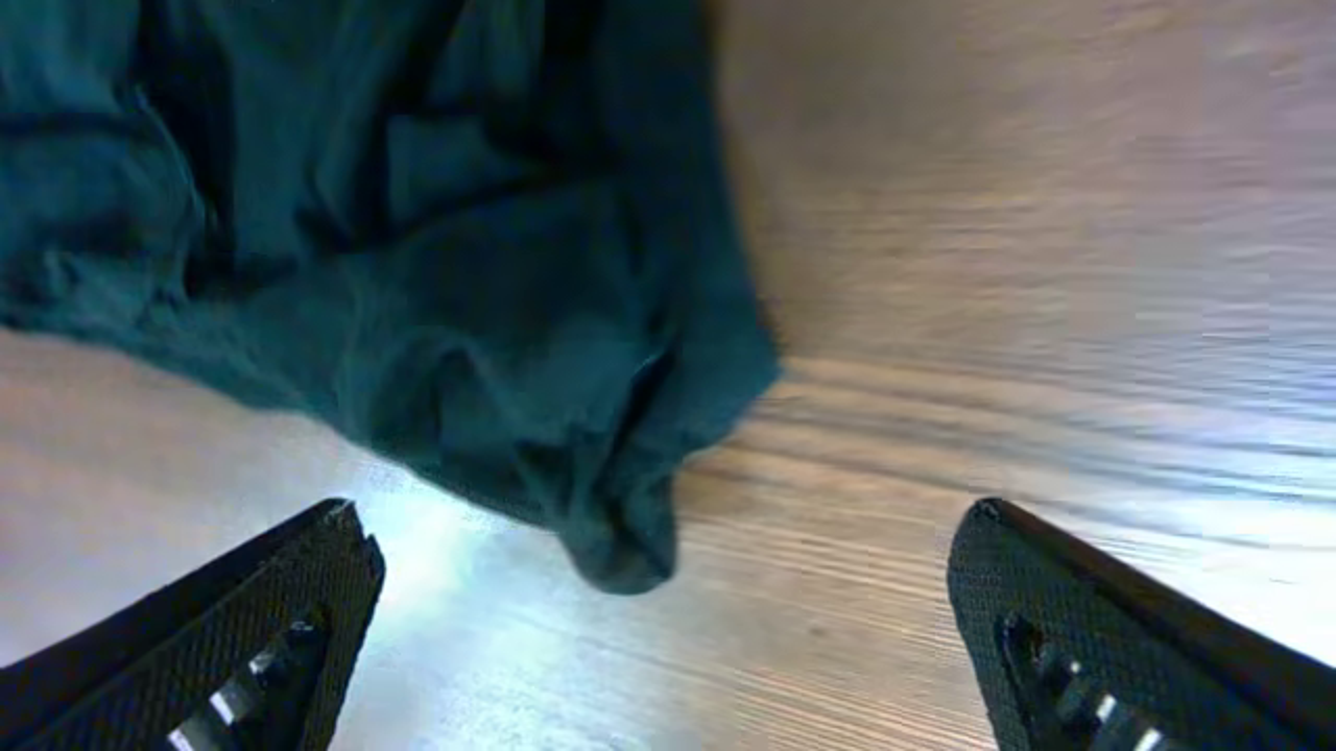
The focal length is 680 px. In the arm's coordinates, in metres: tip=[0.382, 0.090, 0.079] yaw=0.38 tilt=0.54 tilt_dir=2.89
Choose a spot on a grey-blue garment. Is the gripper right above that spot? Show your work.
Grey-blue garment: pixel (364, 201)
Spot straight below the gripper: (817, 471)
Error right in the image: about -0.133 m
Error up in the image: about 0.074 m
Image right, in the arm's axes = (cos(yaw), sin(yaw)) = (cos(0.38), sin(0.38)) = (0.929, 0.371)
Image up, in the arm's axes = (-sin(yaw), cos(yaw)) = (-0.371, 0.929)
Move = error right * image right + error up * image up = -0.133 * (0.929, 0.371) + 0.074 * (-0.371, 0.929) = (-0.151, 0.019) m
New position = tip + move = (0.382, 0.090) + (-0.151, 0.019) = (0.231, 0.109) m
Length of the move = sqrt((-0.151)^2 + 0.019^2) = 0.152 m
Lined up (within 0.02 m)? 0.152 >= 0.02, so no
